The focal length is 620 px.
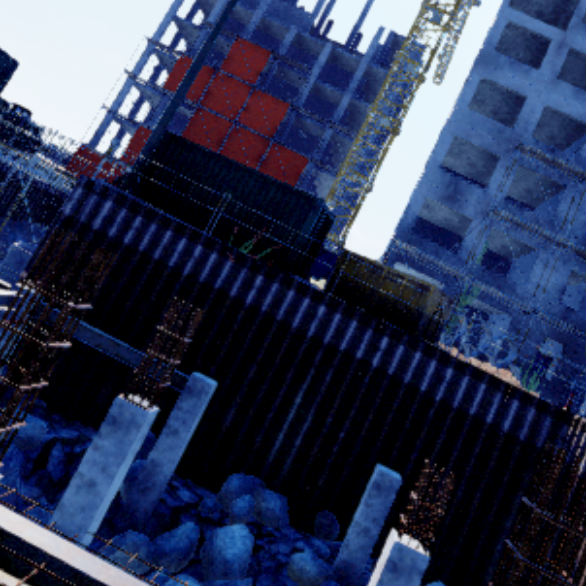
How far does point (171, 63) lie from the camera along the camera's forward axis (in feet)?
197

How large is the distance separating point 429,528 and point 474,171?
108ft

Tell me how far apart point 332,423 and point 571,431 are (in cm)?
655

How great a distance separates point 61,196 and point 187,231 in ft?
92.0

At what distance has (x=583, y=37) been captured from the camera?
33.3 m

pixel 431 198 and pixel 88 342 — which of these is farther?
pixel 431 198

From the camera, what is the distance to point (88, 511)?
1087cm

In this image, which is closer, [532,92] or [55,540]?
[55,540]

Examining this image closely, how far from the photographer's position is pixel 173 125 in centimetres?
6429

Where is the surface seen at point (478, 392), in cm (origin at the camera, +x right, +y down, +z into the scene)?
(525, 267, 1762)

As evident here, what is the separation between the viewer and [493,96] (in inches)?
1436

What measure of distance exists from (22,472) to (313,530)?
742 cm

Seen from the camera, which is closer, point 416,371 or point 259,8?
point 416,371

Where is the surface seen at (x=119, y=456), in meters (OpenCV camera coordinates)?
(-2.69, 2.48, 10.87)

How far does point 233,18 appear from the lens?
64.1 m

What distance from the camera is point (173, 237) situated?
18.7m

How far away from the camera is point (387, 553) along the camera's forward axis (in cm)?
1058

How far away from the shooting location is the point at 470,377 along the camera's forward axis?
17706 millimetres

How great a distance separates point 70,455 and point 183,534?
3765 millimetres

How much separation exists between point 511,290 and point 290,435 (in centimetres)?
1951

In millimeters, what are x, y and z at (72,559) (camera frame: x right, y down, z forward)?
(-1826, 2186, 5995)

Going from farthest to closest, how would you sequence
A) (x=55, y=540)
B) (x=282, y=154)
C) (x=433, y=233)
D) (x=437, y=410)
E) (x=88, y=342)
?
(x=282, y=154) > (x=433, y=233) > (x=437, y=410) > (x=88, y=342) > (x=55, y=540)

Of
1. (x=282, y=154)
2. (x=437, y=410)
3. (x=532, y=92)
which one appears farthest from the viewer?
(x=282, y=154)
